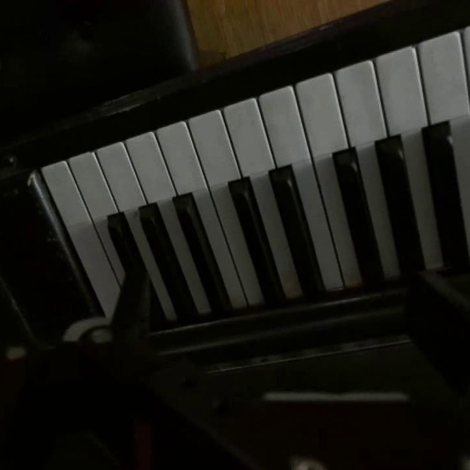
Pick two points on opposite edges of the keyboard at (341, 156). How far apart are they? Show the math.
True size ≈ 14.7 cm
Endpoints: (316, 76), (382, 284)
Size in pixels = √((382 - 316)² + (284 - 76)²) = 218 px
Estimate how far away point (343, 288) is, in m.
0.339
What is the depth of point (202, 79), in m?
0.326
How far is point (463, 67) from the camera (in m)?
0.273
